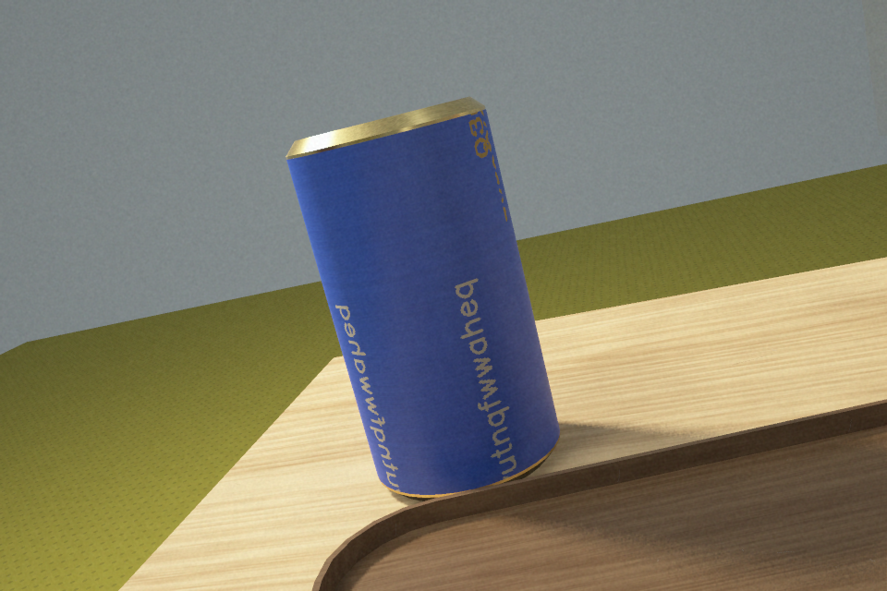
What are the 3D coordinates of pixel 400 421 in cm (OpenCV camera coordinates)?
(-1.3, 4.0, 25.6)

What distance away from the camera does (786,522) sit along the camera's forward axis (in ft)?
0.667

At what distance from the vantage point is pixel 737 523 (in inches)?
8.18

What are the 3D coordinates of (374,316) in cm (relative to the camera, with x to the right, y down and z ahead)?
(-2.1, 0.6, 24.8)

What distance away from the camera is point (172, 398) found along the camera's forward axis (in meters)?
3.321

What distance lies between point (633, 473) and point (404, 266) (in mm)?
91

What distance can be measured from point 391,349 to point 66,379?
4361mm

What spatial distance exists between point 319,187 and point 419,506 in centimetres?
10.0

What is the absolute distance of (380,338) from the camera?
250 millimetres

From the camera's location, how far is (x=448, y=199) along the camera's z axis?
0.787 ft

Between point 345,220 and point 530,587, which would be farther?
point 345,220

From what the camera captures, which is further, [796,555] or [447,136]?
[447,136]

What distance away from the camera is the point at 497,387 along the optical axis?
254 mm

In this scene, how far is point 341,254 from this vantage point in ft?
0.811

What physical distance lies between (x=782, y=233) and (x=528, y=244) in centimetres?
149.2

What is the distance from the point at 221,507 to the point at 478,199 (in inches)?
6.04

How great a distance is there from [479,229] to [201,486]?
2274 millimetres

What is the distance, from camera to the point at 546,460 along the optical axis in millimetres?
275

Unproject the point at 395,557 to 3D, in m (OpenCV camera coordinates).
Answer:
(-0.014, 0.075, 0.233)

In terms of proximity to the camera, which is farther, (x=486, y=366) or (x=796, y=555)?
(x=486, y=366)

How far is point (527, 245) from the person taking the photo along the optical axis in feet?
15.120
